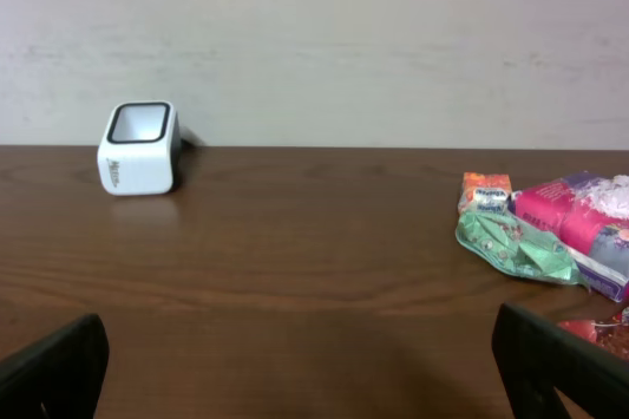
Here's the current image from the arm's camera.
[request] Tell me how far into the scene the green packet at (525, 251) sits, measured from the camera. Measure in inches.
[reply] 12.8 in
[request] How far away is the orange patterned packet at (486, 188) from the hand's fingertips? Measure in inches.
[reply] 16.1 in
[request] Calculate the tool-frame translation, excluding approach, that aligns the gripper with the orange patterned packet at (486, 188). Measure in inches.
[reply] 8.6 in to the right, 3.6 in down
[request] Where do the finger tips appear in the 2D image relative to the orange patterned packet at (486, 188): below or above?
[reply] below
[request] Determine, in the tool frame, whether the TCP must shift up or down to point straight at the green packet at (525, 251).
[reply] down
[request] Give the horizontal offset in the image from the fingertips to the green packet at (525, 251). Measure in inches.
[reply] 7.8 in to the right
